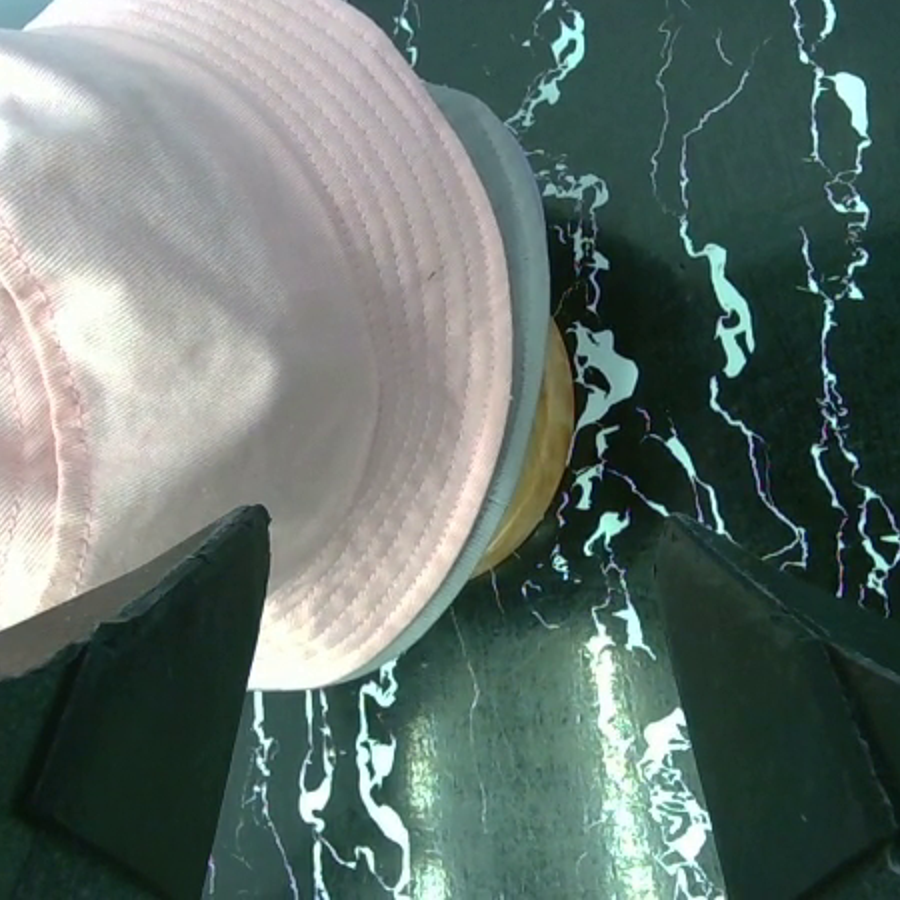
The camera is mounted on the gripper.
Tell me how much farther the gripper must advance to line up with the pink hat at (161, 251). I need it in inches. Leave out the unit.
1.9
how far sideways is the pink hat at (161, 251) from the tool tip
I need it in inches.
left: 2.3
